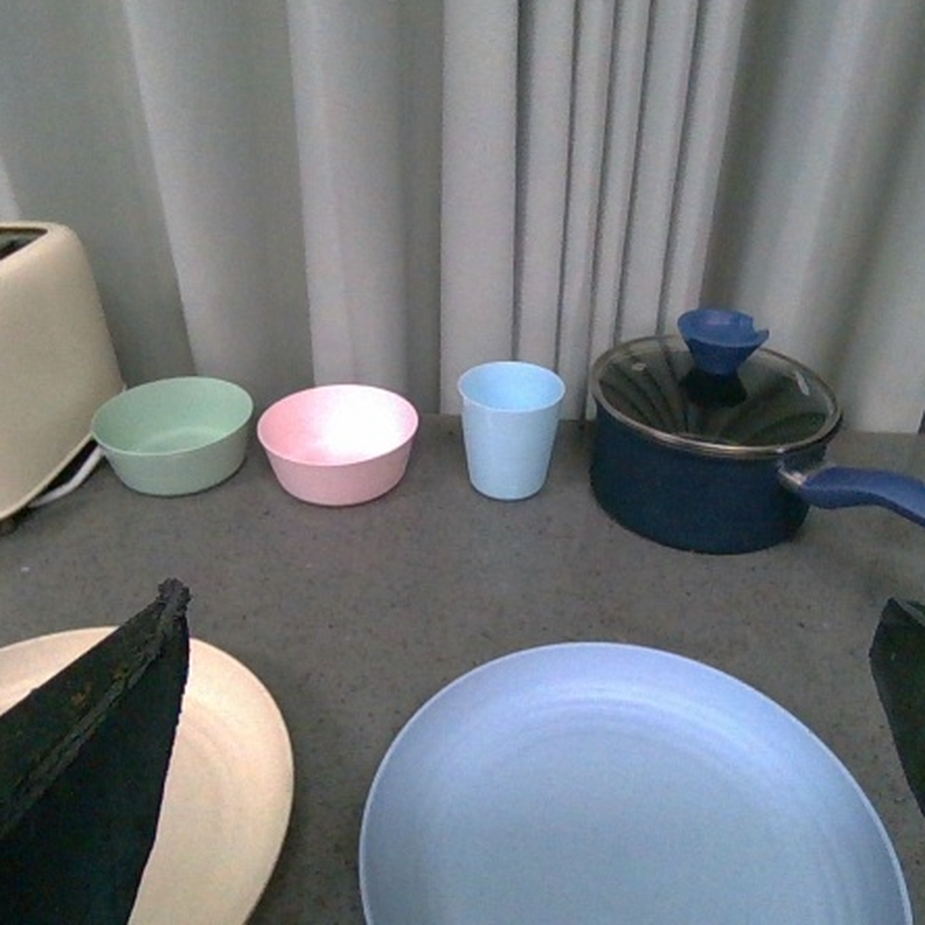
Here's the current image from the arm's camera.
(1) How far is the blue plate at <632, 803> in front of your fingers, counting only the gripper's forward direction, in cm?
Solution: ~17.5 centimetres
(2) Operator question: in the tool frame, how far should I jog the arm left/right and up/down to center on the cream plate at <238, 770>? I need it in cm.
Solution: left 11.2 centimetres, down 26.3 centimetres
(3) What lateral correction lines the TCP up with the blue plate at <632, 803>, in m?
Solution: right 0.075 metres
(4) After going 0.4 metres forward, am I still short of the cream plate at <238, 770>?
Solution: nope
